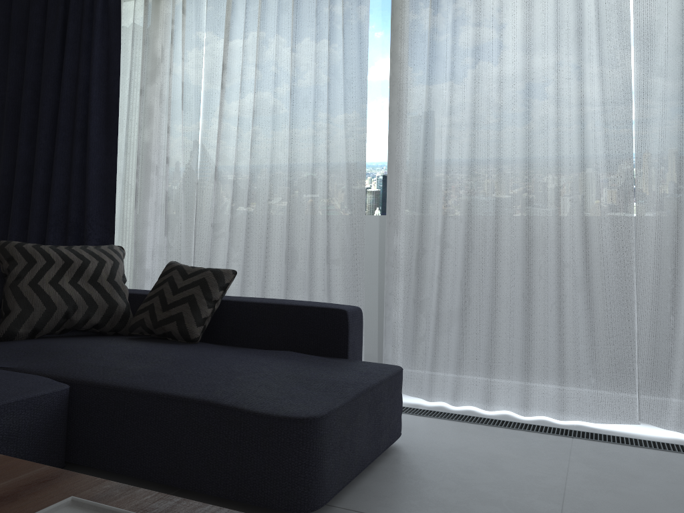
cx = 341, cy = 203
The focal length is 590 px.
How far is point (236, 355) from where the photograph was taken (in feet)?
7.49

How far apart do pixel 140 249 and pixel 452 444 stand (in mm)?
2327

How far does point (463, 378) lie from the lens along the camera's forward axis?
9.27 feet

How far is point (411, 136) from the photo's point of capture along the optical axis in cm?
306

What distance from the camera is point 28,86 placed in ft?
13.6

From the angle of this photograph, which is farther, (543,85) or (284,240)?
(284,240)

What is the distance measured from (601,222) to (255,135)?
1908mm

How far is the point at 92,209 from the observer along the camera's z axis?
12.6 ft

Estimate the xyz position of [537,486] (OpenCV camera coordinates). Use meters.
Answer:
(0.63, 0.91, 1.91)

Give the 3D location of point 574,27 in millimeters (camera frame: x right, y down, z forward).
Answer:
(1085, -824, 2749)

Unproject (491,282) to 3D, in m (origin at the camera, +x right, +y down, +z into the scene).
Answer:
(0.71, 0.38, 2.81)

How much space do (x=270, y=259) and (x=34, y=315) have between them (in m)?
1.24

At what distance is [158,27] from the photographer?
389cm

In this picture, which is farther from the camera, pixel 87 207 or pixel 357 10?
pixel 87 207

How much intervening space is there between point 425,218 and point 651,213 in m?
1.01

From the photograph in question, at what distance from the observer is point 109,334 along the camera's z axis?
9.14 ft

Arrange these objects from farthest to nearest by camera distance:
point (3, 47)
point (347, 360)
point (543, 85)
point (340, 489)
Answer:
1. point (3, 47)
2. point (543, 85)
3. point (347, 360)
4. point (340, 489)

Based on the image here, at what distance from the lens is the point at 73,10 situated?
13.3ft

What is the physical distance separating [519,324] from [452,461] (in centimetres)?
86

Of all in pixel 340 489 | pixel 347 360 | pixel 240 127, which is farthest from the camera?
pixel 240 127

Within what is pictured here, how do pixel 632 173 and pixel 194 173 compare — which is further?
pixel 194 173

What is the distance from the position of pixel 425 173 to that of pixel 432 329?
776 mm

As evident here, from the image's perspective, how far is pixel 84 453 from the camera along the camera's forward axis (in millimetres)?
1875
